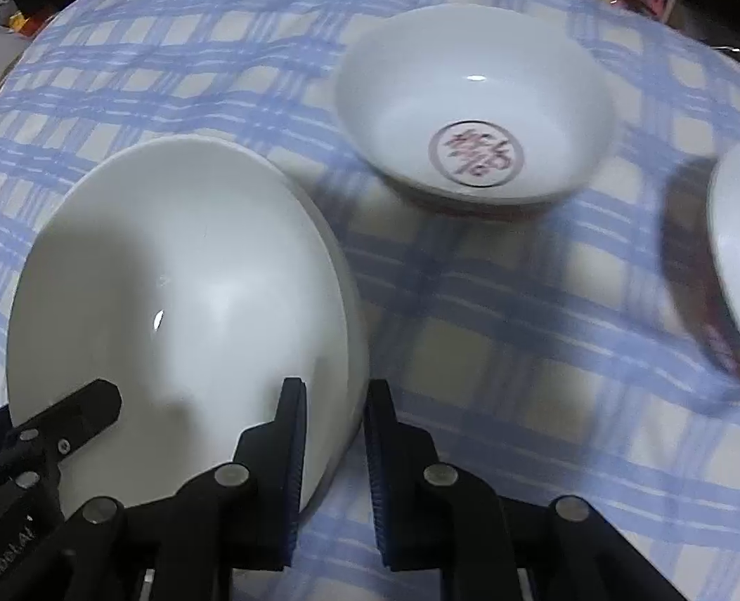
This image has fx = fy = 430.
Question: Could you figure out which of the spot at [679, 359] and the spot at [325, 27] is farther away?
Answer: spot at [325, 27]

Question: Compare the red emblem at [476, 125] with the spot at [133, 248]: which one is closer to the camera?
Answer: spot at [133, 248]

Question: Work out how far the spot at [157, 430] is from the red emblem at [476, 125]. Answer in mm. Just the number.
Answer: 200

Question: From where this photo was taken, how far away is the spot at [187, 496] in mm? Just the number.
Answer: 69

Question: Can you see whether the spot at [157, 430] or the spot at [29, 283] is farther from the camera?
Answer: spot at [157, 430]

